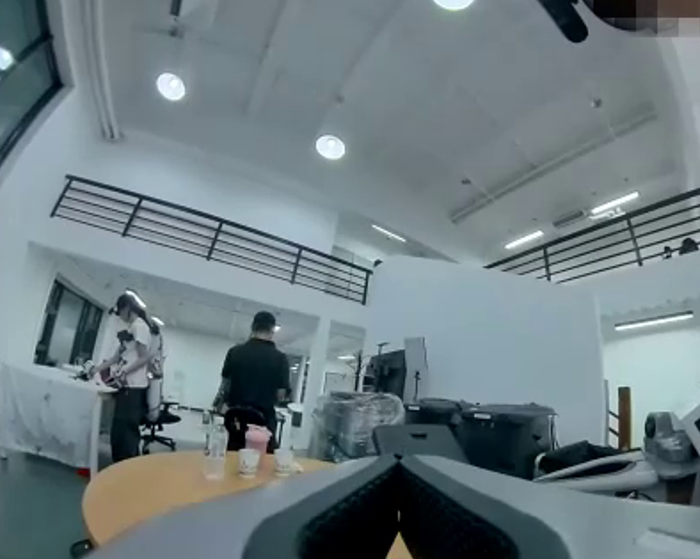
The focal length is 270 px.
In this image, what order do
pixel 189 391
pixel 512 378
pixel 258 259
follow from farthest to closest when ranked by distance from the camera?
1. pixel 189 391
2. pixel 258 259
3. pixel 512 378

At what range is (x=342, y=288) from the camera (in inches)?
215.38

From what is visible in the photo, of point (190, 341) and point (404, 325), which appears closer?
point (404, 325)

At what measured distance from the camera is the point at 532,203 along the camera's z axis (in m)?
5.734

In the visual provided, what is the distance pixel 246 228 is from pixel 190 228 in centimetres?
93.6

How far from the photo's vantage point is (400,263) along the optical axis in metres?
4.612

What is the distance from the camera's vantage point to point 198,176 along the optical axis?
4.796 m

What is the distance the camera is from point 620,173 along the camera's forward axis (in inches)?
159.91

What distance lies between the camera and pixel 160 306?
19.502 ft

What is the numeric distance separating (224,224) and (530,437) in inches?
204.66

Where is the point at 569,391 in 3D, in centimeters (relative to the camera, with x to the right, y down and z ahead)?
(175.1, 85.8, 157.6)

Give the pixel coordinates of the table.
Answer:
[162,494]

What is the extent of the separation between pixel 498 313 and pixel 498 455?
1.619m

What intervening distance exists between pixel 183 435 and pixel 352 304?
3.812 m

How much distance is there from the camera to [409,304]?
154.72 inches

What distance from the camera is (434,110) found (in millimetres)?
4576

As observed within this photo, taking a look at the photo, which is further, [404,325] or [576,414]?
[404,325]

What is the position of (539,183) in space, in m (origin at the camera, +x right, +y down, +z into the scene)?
(4.207, -2.405, 5.201)
